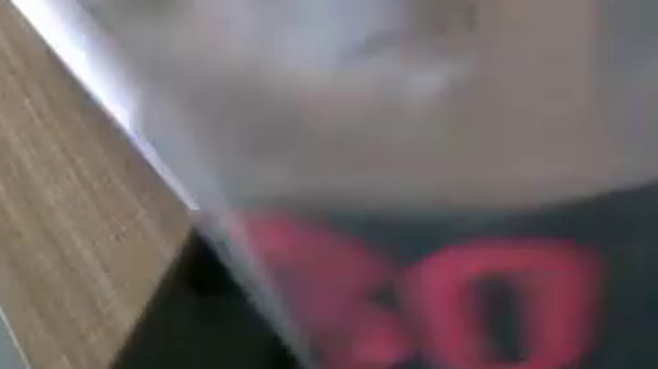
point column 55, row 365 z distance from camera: 213 millimetres.
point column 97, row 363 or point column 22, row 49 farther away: Point column 22, row 49.
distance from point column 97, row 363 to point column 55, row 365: 12 millimetres.
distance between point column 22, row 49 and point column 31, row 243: 76 millimetres.
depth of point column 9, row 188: 242 millimetres.
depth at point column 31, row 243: 231 millimetres.
